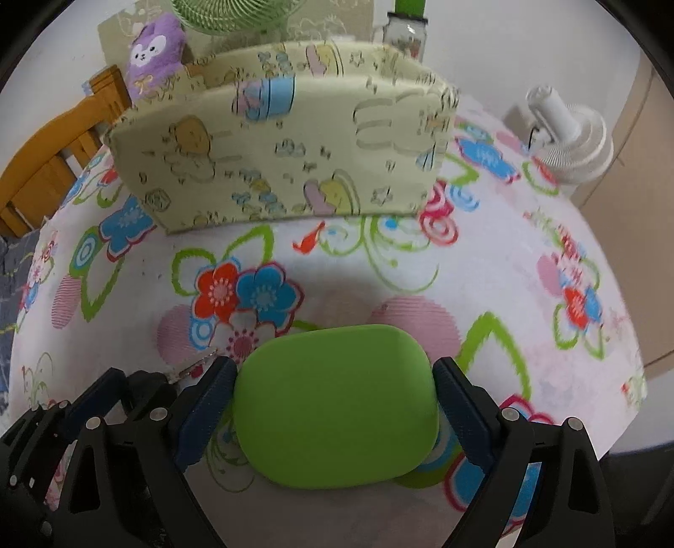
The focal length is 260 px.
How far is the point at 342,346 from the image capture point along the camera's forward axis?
111mm

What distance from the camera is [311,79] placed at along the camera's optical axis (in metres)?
0.085

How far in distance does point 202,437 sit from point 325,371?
0.189 ft

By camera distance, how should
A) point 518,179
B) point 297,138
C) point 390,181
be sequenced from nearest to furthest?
1. point 297,138
2. point 390,181
3. point 518,179

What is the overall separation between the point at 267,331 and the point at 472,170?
0.233 metres

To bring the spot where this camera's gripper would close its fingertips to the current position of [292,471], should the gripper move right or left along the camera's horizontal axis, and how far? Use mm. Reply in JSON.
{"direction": "left", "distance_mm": 20}

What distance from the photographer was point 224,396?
0.314 ft

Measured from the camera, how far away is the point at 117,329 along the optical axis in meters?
0.132

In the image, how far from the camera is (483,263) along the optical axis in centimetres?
16.0

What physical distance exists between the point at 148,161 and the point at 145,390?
4.96 inches

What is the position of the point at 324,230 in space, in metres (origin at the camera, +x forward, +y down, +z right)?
(0.168, -0.038, -0.007)

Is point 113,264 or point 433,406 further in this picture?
point 113,264

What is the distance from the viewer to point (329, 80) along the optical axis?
8.6 cm

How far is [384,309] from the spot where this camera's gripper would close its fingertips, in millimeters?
39

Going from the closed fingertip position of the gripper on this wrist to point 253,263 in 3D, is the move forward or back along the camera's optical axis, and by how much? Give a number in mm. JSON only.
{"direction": "forward", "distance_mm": 27}

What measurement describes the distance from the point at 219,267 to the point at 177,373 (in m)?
0.071

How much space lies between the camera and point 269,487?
9.8 centimetres

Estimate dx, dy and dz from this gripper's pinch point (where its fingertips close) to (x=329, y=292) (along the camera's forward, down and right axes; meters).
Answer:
(0.018, -0.034, -0.004)

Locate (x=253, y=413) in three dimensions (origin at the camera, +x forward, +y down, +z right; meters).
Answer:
(0.100, 0.054, -0.036)

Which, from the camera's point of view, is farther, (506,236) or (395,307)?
(506,236)

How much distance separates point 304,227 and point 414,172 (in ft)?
0.259

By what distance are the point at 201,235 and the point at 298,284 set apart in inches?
3.30

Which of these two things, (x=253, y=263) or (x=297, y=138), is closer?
(x=297, y=138)

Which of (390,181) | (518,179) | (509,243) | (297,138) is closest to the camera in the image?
(297,138)

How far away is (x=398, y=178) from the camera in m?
0.138

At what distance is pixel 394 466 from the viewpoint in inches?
3.66

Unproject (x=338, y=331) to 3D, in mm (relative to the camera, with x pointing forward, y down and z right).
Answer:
(114, 19, 2)
